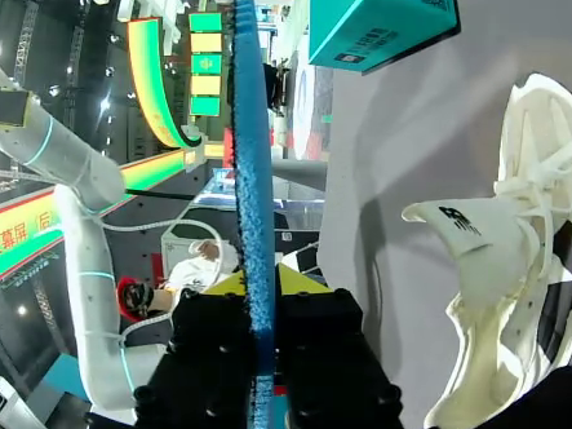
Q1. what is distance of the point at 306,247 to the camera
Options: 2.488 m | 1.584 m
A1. 2.488 m

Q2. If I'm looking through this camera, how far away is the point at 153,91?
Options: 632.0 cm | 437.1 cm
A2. 632.0 cm

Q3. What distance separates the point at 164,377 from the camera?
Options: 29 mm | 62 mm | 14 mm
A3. 62 mm

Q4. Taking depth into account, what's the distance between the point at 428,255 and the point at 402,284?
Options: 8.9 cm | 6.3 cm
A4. 8.9 cm

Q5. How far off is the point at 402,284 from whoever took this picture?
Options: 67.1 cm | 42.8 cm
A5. 42.8 cm

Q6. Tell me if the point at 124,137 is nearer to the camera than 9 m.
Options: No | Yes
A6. Yes

